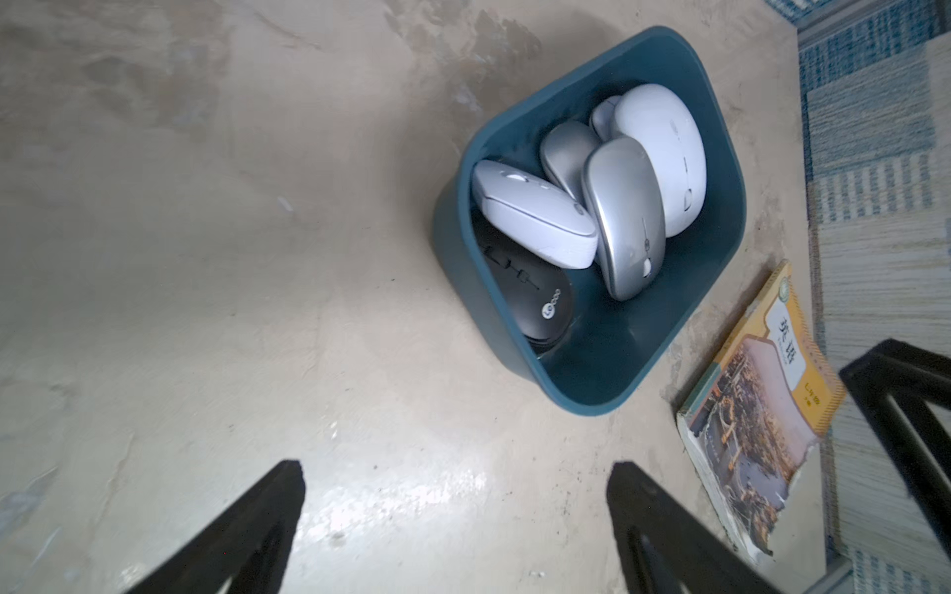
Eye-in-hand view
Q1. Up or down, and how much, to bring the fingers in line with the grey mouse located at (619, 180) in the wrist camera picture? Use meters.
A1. up by 0.049 m

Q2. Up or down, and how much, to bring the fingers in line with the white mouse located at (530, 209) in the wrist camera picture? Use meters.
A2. up by 0.040 m

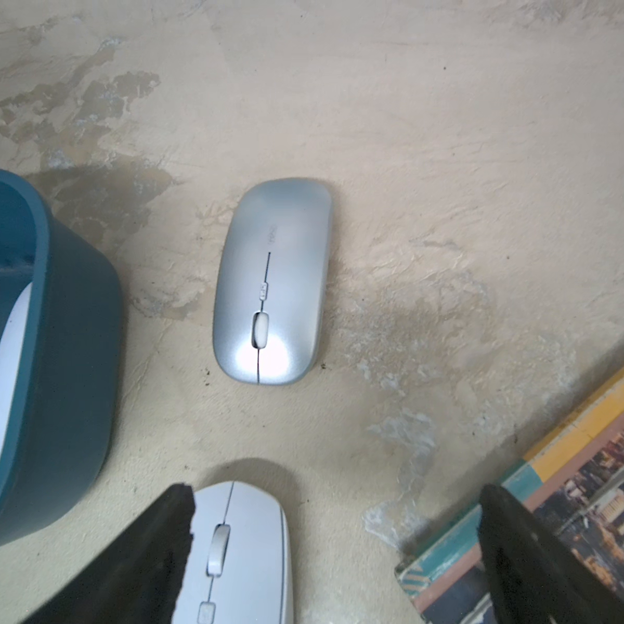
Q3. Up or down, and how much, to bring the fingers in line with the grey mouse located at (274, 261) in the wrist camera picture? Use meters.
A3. up by 0.028 m

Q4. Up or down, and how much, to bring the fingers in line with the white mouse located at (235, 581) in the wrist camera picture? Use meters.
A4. down by 0.066 m

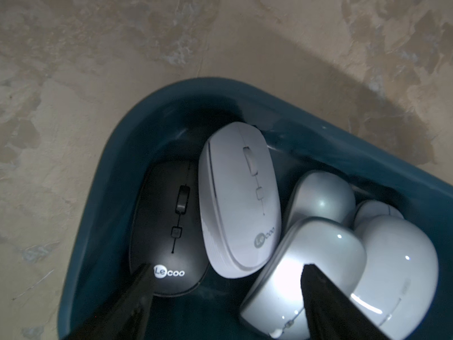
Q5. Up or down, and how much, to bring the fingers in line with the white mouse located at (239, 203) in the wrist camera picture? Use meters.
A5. up by 0.021 m

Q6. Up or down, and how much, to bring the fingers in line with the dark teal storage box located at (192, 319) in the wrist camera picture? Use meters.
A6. down by 0.080 m

